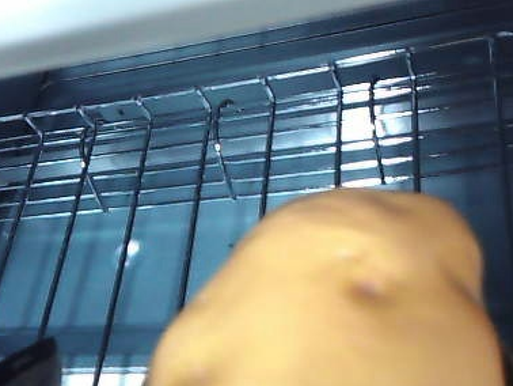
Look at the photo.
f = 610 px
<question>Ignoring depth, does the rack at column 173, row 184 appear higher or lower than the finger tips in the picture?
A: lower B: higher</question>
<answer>B</answer>
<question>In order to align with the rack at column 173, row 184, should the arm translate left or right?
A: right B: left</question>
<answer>B</answer>
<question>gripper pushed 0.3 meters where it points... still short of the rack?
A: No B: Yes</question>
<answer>A</answer>
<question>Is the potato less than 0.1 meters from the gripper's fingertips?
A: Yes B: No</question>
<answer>A</answer>
